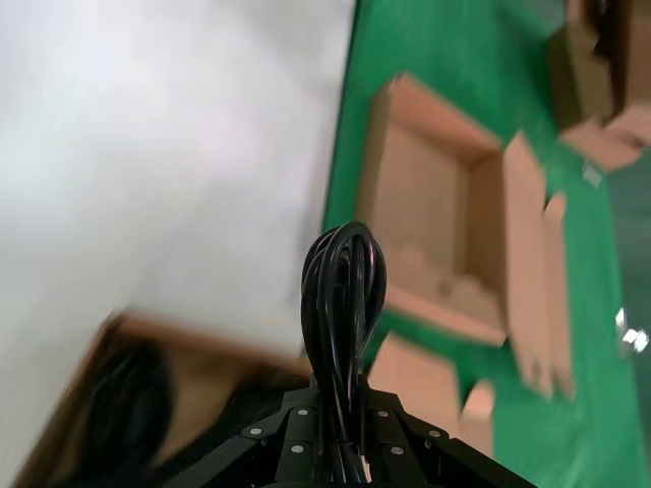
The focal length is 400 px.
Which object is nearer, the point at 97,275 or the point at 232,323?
the point at 97,275

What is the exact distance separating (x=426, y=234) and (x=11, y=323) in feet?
1.270

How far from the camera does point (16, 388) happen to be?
244 millimetres

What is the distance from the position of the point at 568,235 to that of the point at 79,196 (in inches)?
26.71

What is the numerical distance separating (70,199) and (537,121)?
72.0 centimetres

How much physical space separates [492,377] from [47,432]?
43.2 centimetres

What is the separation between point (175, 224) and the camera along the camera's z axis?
324 mm

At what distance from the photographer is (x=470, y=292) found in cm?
40.4

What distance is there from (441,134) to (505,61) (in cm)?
31.3

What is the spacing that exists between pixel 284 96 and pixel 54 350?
12.18 inches

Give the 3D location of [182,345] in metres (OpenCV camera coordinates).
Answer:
(-0.102, 0.070, 0.279)

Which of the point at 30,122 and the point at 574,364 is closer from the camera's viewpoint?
the point at 30,122

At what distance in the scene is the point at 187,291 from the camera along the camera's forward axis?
31.5 centimetres

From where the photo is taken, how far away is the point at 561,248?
0.618m

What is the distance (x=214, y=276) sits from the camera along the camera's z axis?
0.330 metres

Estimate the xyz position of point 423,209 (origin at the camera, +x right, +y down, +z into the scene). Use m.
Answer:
(0.114, -0.043, 0.473)

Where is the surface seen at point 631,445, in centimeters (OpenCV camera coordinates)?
(44.5, 29.3, 57.8)

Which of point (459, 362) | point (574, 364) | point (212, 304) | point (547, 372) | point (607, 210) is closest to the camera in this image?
point (212, 304)

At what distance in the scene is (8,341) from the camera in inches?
9.78

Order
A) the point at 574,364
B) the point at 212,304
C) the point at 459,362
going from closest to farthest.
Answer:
the point at 212,304 < the point at 459,362 < the point at 574,364

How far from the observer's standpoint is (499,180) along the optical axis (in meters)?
0.493

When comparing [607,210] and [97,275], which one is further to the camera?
[607,210]

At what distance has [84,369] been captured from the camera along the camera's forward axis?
22.9 cm
